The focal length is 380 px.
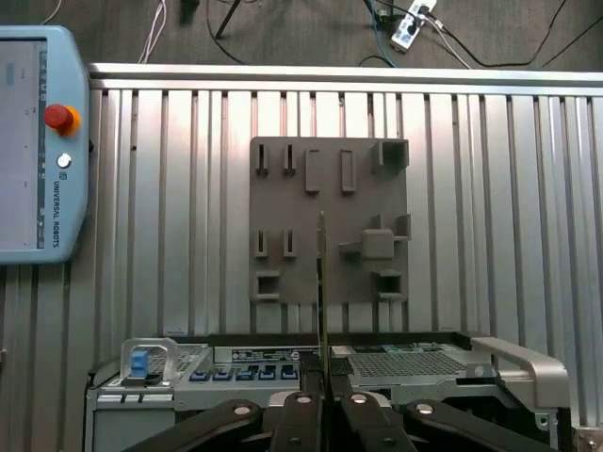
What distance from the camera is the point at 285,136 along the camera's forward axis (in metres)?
0.506

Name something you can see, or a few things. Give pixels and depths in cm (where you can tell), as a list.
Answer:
- ram (320, 283)
- teach pendant (38, 141): 45.1 cm
- grey holder plate (330, 221)

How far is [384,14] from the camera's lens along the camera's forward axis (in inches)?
54.00

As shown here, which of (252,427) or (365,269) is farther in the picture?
(365,269)

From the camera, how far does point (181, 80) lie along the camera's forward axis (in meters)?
0.509

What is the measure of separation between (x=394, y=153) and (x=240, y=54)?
110.0 centimetres

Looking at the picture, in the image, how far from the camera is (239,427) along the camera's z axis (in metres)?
0.101

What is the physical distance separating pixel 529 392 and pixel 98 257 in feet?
1.634

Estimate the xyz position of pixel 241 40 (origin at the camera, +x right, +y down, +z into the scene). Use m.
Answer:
(-0.217, -0.712, 1.379)

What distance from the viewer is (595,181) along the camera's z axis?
522mm

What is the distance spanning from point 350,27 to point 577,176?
1.138 m

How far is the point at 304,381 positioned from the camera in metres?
0.143

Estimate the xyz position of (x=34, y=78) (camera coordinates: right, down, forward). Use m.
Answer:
(-0.328, -0.189, 0.456)

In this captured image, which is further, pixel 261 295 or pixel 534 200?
pixel 534 200

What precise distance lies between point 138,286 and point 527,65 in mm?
1624

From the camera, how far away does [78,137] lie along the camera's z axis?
0.449 m

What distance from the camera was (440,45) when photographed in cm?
141.5

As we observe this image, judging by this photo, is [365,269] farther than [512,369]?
Yes
